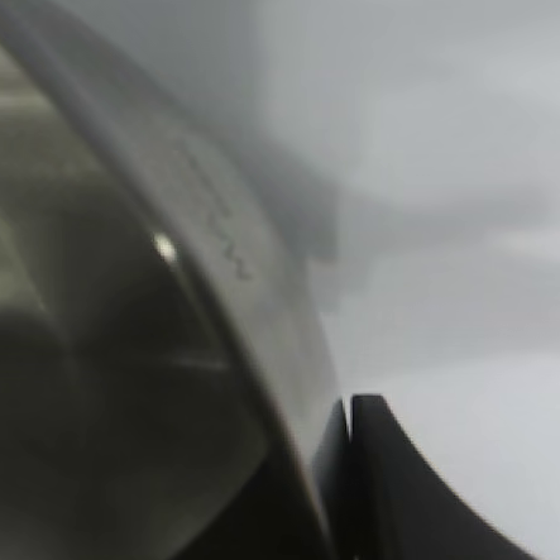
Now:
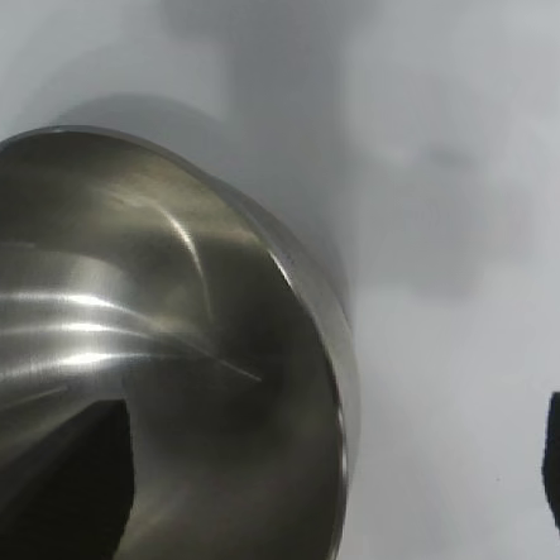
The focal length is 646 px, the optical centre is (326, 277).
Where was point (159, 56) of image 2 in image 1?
out of view
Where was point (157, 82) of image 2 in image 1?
out of view
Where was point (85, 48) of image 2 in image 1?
out of view
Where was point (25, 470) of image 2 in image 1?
on the gripper
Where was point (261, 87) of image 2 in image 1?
out of view
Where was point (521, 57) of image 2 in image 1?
out of view
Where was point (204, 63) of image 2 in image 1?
out of view
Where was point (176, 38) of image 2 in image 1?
out of view
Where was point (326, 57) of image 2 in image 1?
out of view
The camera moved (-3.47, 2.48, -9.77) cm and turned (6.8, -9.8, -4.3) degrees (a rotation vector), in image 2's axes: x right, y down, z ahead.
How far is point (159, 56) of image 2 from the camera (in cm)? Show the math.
Match in image 1: out of view, so can't triangulate
Depth by eye ≈ 23.6 cm
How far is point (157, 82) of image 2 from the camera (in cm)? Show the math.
Match in image 1: out of view, so can't triangulate
Depth by eye ≈ 23.7 cm
